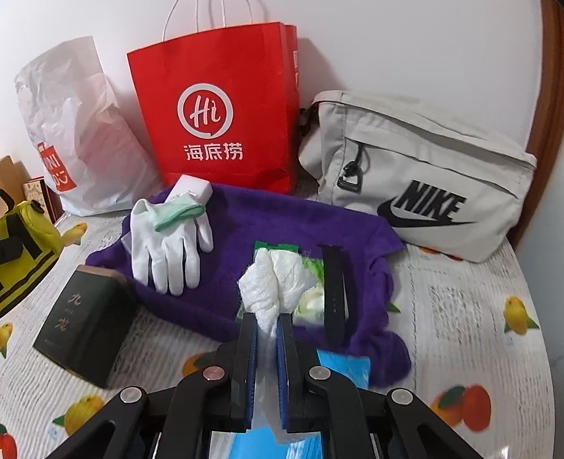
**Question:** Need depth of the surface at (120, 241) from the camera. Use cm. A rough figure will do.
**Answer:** roughly 31cm

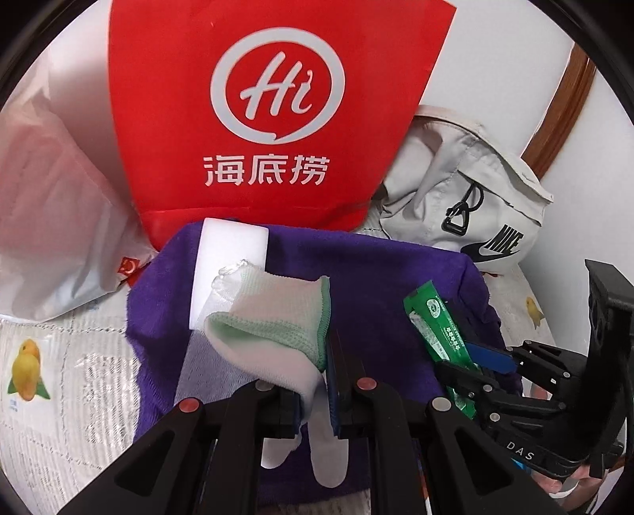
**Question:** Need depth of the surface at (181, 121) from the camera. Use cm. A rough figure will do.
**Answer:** roughly 12cm

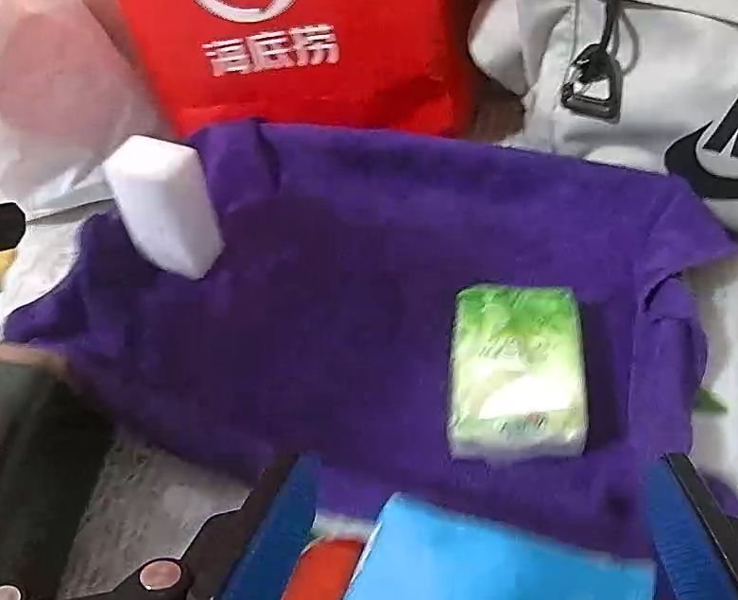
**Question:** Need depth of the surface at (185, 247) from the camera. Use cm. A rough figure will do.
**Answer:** roughly 33cm

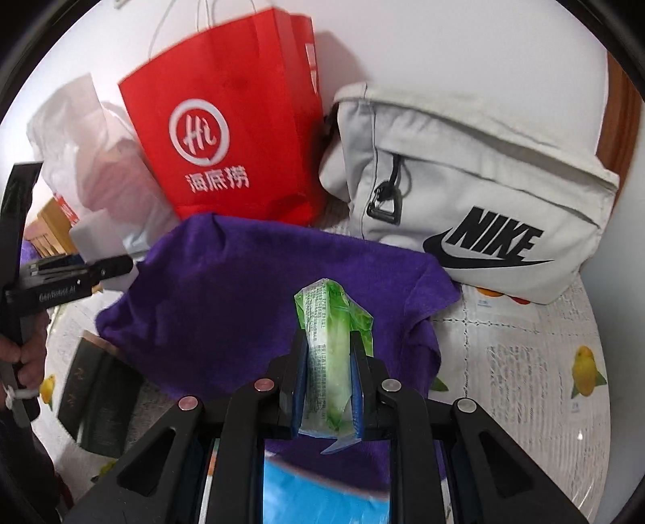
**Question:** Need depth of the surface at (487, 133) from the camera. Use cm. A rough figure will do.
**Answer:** roughly 15cm

